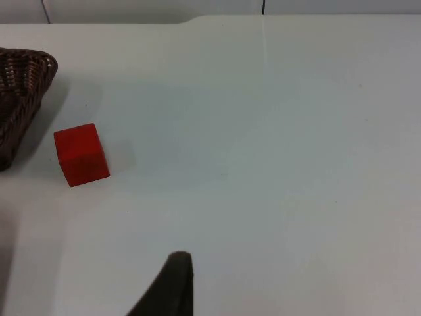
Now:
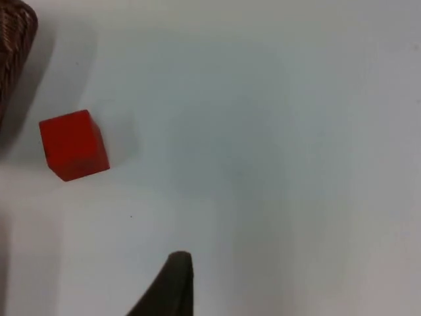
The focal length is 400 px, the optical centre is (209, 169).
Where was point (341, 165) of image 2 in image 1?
[310, 166]
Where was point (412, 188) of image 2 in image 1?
[372, 179]
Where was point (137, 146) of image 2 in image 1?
[135, 159]
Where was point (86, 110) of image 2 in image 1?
[93, 124]
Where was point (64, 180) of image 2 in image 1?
[71, 186]
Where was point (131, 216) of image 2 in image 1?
[128, 210]
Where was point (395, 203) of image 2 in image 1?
[359, 191]
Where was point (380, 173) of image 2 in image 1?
[344, 170]
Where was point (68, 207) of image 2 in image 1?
[72, 206]
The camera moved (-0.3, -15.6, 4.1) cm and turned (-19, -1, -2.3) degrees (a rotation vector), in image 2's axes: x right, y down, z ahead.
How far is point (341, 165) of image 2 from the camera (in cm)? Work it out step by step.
Same point in image 1: (310, 166)
Lens distortion: small
With the camera's turn undone = (310, 166) rotated by (19, 1, 2.3) degrees = (327, 32)
Disparity in y = 32 − 165 = -133 px
Pixels from centre = 32 − 169 = -137 px
Depth = (focal length × move down − pixels from centre × move ahead) ÷ disparity = (400 × (-15.6) − (-137) × 4.1) ÷ (-133) = (-6240 − (-561.7)) ÷ (-133) = -5678.3 ÷ (-133) = 42.7 cm
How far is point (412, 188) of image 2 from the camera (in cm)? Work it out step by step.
Same point in image 1: (372, 179)
Lens distortion: small
With the camera's turn undone = (372, 179) rotated by (19, 1, 2.3) degrees = (390, 49)
Disparity in y = 49 − 188 = -139 px
Pixels from centre = 49 − 169 = -120 px
Depth = (focal length × move down − pixels from centre × move ahead) ÷ disparity = (400 × (-15.6) − (-120) × 4.1) ÷ (-139) = (-6240 − (-492)) ÷ (-139) = -5748 ÷ (-139) = 41.4 cm
